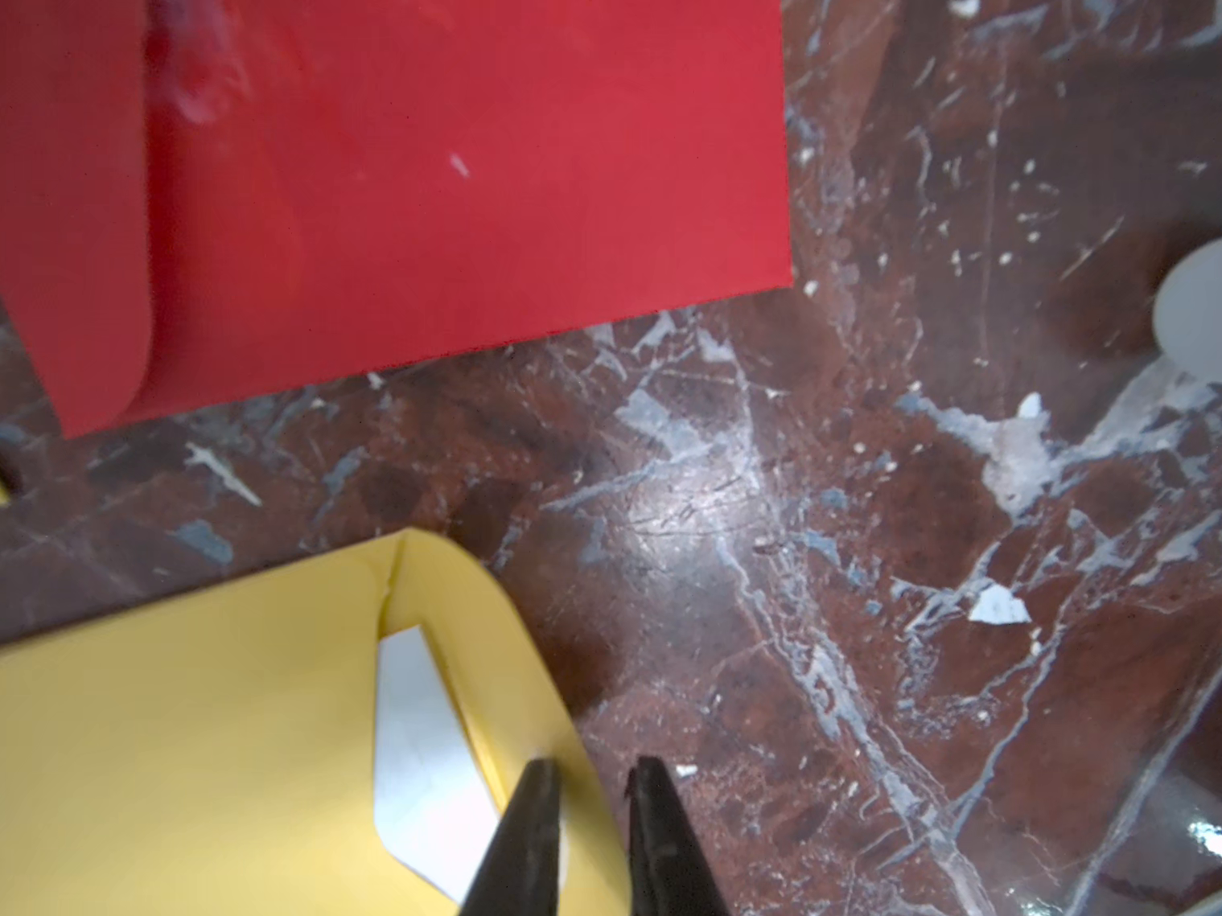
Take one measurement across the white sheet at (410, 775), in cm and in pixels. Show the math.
Actual size: about 2.0 cm
Edges: (373, 791), (471, 750)
Size in pixels = sqrt((471 - 373)^2 + (791 - 750)^2) = 106 px
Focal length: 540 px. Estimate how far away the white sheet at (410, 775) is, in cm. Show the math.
Depth = focal length * actual size / size in pixels = 540 * 2.0 / 106 = 10.2 cm
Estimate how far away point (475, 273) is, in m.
0.080
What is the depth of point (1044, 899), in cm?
16.2
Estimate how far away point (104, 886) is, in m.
0.098
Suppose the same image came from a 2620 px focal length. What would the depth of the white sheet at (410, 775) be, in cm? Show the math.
Depth = focal length * actual size / size in pixels = 2620 * 2.0 / 106 = 49.4 cm
